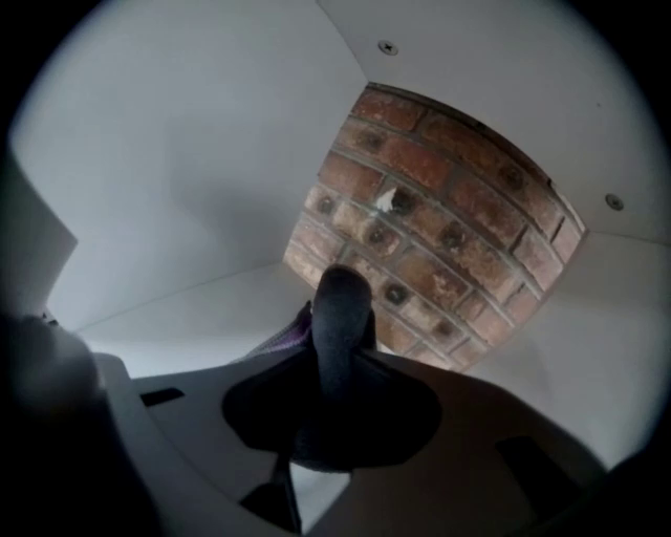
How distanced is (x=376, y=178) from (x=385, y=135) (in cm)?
6.4

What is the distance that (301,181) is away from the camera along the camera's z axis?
14.0 cm

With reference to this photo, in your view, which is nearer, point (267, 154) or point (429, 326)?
point (267, 154)

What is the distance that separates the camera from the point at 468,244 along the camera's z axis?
0.564 ft

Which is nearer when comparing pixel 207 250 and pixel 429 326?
pixel 207 250

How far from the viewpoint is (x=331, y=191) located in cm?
23.6

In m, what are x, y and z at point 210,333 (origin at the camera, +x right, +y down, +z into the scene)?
(-0.095, 0.048, 0.095)

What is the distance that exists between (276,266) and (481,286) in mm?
277

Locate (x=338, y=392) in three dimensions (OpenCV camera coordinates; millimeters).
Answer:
(1, 84, 92)

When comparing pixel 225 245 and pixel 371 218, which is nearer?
pixel 225 245

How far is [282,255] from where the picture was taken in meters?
0.193

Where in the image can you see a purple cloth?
[285,330]

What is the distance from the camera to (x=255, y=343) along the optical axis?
0.363ft

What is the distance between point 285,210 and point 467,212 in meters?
0.217

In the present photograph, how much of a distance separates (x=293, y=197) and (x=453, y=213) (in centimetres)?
19.4

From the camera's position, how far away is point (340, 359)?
0.098 metres

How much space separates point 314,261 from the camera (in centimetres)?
28.8

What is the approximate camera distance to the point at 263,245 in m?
0.155
